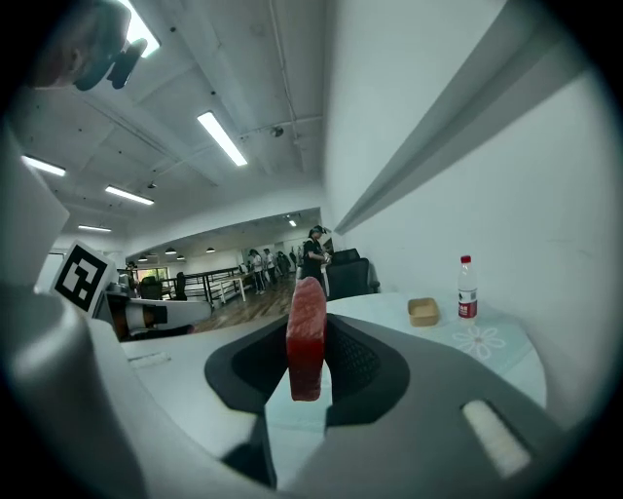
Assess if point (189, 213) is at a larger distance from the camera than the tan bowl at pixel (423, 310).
yep
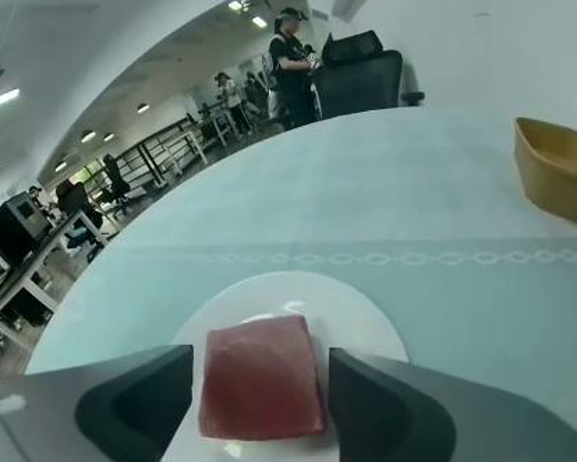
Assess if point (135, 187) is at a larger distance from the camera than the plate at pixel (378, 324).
yep
